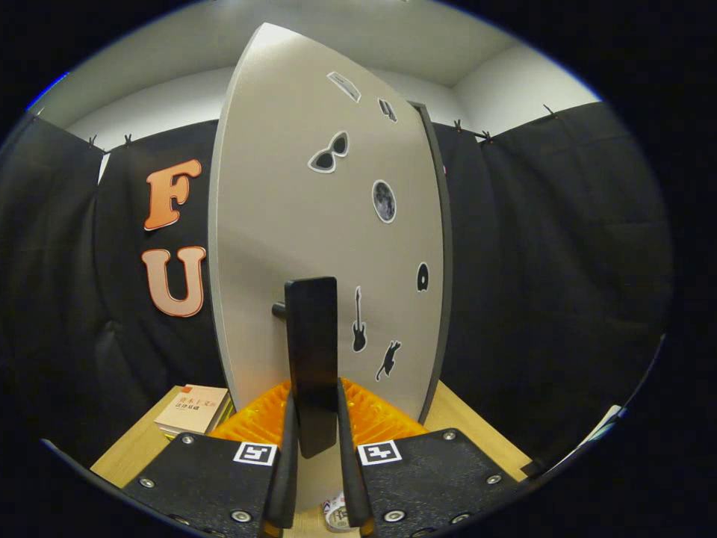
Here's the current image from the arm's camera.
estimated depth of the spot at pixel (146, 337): 61.7 cm
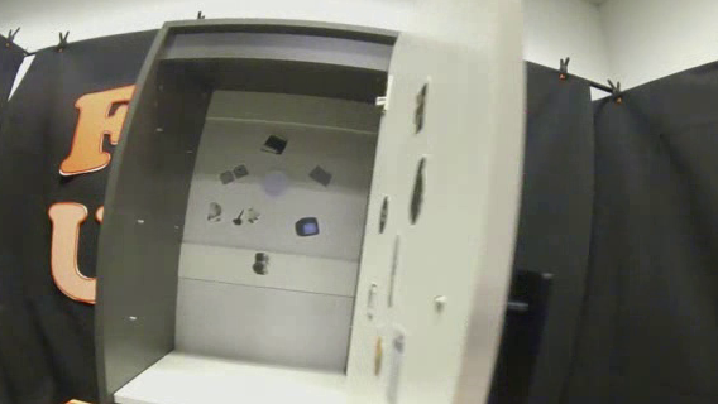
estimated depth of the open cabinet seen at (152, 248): 58.2 cm
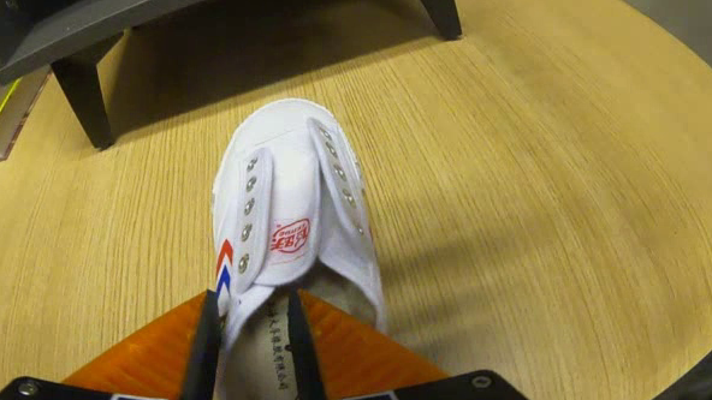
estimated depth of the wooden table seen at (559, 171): 20.2 cm
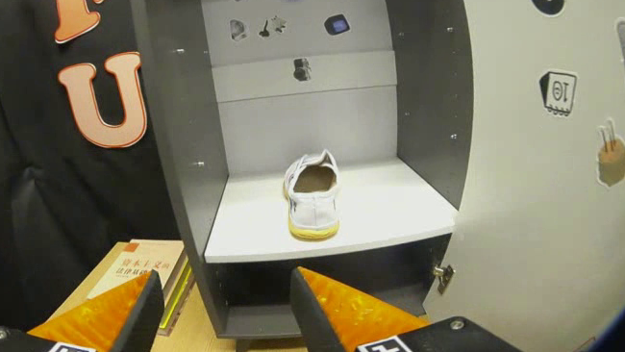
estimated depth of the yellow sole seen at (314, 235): 36.2 cm
